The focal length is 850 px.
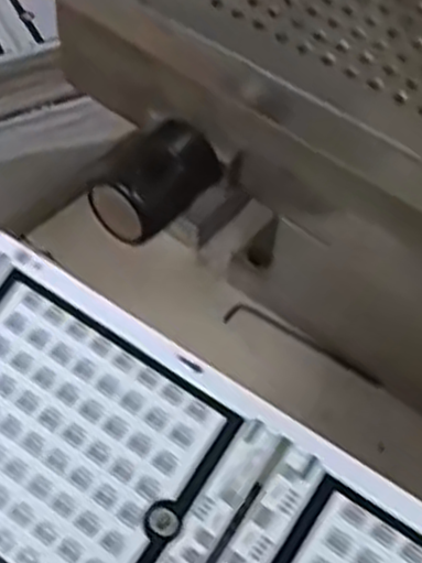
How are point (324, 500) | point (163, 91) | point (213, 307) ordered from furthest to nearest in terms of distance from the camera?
point (213, 307)
point (163, 91)
point (324, 500)

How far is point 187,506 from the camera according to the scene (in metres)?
0.173

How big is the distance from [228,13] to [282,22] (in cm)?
2.0

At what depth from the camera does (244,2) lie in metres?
0.319

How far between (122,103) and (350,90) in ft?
0.340

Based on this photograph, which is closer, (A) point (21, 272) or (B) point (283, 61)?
(A) point (21, 272)

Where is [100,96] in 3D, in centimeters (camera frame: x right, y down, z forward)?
(-4.7, -7.9, 35.9)

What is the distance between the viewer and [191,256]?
0.482m

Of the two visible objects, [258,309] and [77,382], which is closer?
[77,382]

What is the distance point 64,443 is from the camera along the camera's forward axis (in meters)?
0.181

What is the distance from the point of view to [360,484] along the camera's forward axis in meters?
0.170

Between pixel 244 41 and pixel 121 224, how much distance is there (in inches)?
3.20

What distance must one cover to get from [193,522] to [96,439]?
0.026 m

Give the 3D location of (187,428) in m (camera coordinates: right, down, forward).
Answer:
(-0.005, 0.030, 0.177)

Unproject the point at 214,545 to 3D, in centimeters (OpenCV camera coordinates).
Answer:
(0.1, 5.2, 17.0)

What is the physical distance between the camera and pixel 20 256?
0.192m

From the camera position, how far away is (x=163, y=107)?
338mm

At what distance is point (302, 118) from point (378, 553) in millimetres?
172

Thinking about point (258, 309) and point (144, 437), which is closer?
point (144, 437)

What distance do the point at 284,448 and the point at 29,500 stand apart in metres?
0.054

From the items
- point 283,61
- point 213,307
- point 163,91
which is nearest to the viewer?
point 283,61

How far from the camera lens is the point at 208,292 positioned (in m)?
0.472

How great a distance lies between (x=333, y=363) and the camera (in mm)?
450
